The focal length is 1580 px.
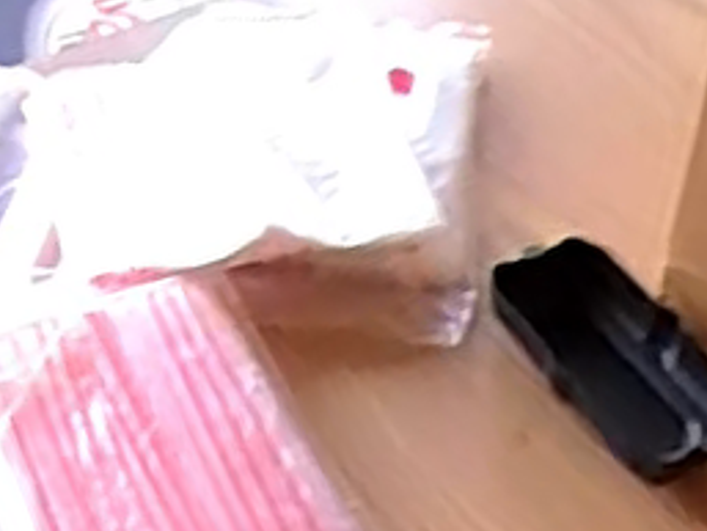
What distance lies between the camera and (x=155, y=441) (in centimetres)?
55.2

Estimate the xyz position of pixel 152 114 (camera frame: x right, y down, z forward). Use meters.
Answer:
(-0.093, -0.070, 0.731)

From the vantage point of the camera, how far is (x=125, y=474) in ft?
1.786

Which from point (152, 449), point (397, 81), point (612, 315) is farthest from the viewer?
point (397, 81)

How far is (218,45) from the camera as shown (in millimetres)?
724

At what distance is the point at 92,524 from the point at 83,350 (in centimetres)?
7.6

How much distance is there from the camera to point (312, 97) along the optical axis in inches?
29.11

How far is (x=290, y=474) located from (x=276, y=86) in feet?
0.818

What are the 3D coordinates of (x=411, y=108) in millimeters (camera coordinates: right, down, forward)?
(26, -71, 726)

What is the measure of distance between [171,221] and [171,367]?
0.186m

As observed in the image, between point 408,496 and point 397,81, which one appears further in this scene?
point 397,81

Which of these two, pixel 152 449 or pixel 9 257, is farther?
pixel 9 257

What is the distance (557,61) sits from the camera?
33.16 inches

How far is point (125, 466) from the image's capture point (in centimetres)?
54.7

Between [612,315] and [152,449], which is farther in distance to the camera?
[612,315]

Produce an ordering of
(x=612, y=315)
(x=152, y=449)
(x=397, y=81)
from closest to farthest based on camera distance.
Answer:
1. (x=152, y=449)
2. (x=612, y=315)
3. (x=397, y=81)

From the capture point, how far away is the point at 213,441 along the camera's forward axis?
55.3 cm

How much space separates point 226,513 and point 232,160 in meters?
0.259

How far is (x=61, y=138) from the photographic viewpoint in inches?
28.68

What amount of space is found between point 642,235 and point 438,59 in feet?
0.465

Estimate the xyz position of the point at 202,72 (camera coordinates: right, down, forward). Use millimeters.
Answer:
(-70, -88, 730)

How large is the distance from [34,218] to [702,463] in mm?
279

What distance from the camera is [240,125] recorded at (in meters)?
0.741
